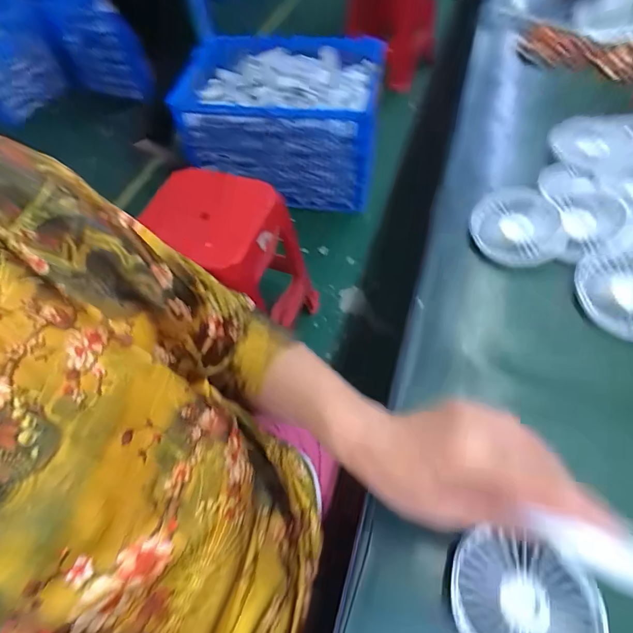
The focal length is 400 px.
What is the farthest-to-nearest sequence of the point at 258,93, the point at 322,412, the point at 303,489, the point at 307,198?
the point at 307,198 → the point at 258,93 → the point at 303,489 → the point at 322,412

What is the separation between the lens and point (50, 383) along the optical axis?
0.18m

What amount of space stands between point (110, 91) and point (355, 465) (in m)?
2.11

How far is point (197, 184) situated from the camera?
2.797 feet

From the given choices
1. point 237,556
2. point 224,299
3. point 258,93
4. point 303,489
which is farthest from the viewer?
point 258,93

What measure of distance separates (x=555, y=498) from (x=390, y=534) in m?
0.14

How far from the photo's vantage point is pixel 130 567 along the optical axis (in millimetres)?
193

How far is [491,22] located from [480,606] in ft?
2.93

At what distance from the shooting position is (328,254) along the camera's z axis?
1.39 m

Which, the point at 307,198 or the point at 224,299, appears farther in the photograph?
the point at 307,198

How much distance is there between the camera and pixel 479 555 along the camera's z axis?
27.1cm

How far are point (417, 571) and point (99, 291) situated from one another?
11.26 inches

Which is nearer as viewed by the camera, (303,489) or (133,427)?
(133,427)

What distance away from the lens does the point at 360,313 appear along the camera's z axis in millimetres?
1169

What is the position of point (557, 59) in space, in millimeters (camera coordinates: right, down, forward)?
(384, -410, 630)

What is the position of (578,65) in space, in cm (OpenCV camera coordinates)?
(41.8, -40.0, 63.0)

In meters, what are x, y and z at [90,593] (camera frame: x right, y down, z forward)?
(-0.101, 0.124, 0.177)

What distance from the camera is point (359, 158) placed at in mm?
1252

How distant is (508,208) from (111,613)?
0.47m

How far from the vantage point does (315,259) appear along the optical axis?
1401 mm

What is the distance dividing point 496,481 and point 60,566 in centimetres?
21.0

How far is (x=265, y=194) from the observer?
0.82 meters

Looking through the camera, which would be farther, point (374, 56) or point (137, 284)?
point (374, 56)
